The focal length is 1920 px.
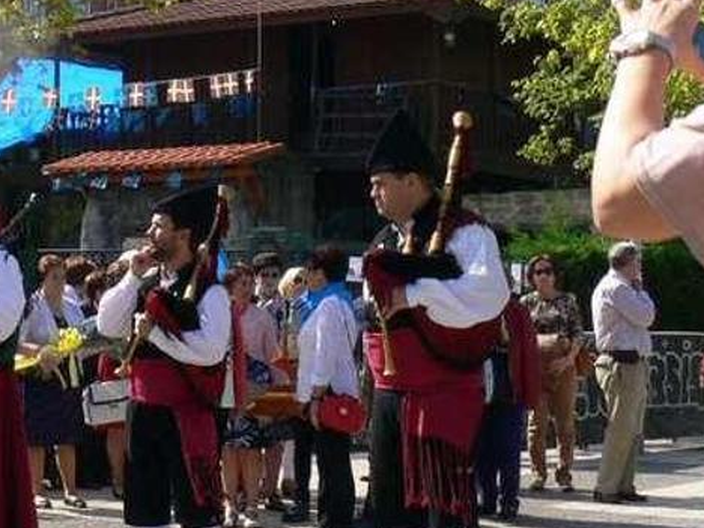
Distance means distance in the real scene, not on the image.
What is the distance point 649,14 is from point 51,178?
31912mm

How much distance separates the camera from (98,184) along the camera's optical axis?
33.1 m

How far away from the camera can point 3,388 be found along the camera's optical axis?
913 centimetres

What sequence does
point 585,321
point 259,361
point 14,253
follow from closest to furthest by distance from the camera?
1. point 14,253
2. point 259,361
3. point 585,321

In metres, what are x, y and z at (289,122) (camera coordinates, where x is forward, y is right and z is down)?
(33.37, -1.08, -2.45)

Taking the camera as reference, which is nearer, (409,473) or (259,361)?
(409,473)

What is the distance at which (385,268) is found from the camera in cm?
747

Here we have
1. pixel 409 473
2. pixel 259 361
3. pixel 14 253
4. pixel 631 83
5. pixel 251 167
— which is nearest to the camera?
pixel 631 83

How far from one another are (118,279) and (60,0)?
288 centimetres

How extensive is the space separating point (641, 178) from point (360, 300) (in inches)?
504

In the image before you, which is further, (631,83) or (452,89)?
(452,89)

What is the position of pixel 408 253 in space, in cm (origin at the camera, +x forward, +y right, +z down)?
(760, 22, -4)

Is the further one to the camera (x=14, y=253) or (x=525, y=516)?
(x=525, y=516)

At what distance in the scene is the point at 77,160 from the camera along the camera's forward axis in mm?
33830

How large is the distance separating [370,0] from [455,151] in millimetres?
24437

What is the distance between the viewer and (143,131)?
34.1 m

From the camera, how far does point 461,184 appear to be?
767 cm

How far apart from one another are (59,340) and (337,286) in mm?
1907

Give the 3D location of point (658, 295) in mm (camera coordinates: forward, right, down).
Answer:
(26069, 4049, 416)

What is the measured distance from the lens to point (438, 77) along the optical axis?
1277 inches

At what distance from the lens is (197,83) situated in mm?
33809

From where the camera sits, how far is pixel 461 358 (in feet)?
25.0

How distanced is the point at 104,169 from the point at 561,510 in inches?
794
